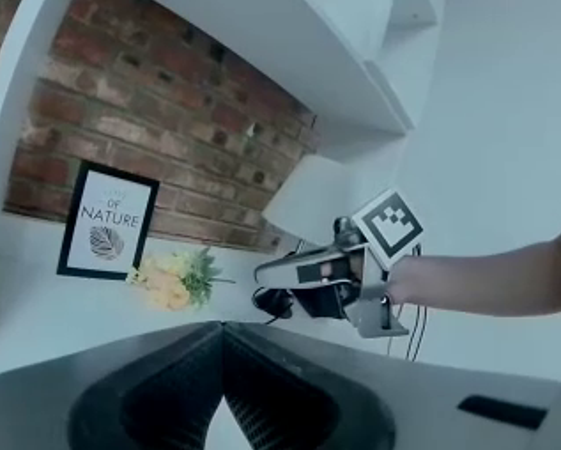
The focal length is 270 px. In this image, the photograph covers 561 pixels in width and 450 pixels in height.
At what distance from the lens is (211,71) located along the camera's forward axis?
1.688 feet

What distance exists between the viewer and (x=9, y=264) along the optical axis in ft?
0.933

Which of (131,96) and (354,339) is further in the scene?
(354,339)

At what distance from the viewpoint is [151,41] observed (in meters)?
0.397

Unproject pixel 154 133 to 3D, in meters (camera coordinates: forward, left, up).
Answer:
(0.481, 0.251, 0.187)

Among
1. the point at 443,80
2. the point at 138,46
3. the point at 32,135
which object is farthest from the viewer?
the point at 443,80

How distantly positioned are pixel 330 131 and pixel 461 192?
1.243ft

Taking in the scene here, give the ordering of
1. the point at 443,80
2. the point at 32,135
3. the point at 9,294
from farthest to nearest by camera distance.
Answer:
the point at 443,80, the point at 32,135, the point at 9,294

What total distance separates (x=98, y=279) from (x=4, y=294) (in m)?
0.171

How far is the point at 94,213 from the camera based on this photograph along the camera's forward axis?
0.380 metres

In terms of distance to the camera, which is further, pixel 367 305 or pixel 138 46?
pixel 138 46

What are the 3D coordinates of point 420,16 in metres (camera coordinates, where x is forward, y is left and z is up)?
(0.563, -0.391, 0.512)

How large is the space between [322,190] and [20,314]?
560 millimetres

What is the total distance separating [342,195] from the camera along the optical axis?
576mm

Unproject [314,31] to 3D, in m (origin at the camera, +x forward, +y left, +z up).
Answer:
(0.335, -0.061, 0.274)

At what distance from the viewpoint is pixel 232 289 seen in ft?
2.115

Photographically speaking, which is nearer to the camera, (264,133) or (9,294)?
(9,294)

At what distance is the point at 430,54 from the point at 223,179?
0.617 metres

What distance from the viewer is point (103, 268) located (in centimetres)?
40.8

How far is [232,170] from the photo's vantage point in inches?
26.24

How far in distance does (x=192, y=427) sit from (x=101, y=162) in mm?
498

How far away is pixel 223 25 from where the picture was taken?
14.84 inches

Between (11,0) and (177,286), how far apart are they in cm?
57.2
